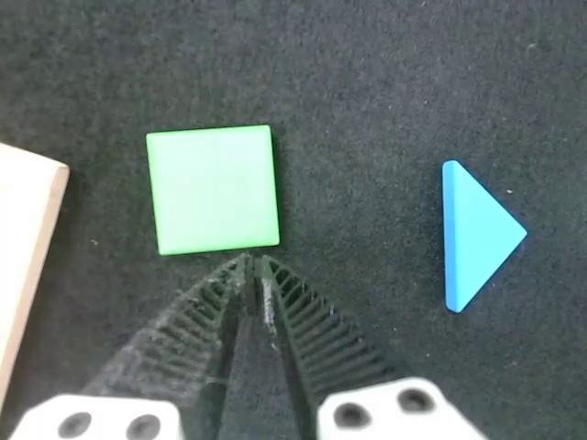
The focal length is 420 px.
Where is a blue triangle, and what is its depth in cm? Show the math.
Location: (473, 234)
Endpoints: (443, 237), (526, 234)
Size in the image = √((526 - 443)² + (237 - 234)²) = 83 px
Real size ≈ 2.5 cm
Distance from the camera = focal length · real size / size in the image = 420 · 2.5 / 83 = 12.7 cm
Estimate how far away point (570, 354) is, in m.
0.146
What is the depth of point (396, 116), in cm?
13.4
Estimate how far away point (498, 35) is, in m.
0.134
